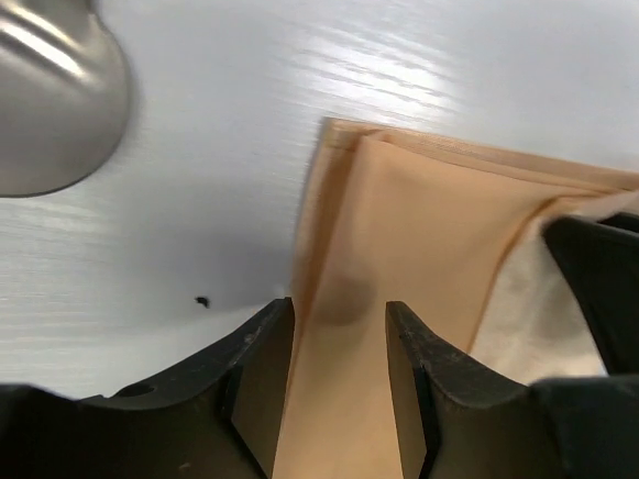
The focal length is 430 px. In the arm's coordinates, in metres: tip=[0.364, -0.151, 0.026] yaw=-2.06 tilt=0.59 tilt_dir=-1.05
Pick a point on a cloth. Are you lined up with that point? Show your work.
Cloth: at (421, 220)
Going straight down, the gripper lands at: (327, 292)
Gap right in the image ~ 0.037 m
Gap up in the image ~ 0.023 m
Image right, in the arm's axes = (cos(yaw), sin(yaw)) = (cos(-2.06), sin(-2.06)) = (-0.470, -0.883)
Image up, in the arm's axes = (-sin(yaw), cos(yaw)) = (0.883, -0.470)
Move = gap right * image right + gap up * image up = 0.037 * (-0.470, -0.883) + 0.023 * (0.883, -0.470) = (0.003, -0.043) m
Target = tip + move = (0.364, -0.151) + (0.003, -0.043) = (0.367, -0.194) m
Distance to move = sqrt(0.003**2 + (-0.043)**2) = 0.043 m
Lined up (within 0.02 m)? 0.043 >= 0.02, so no
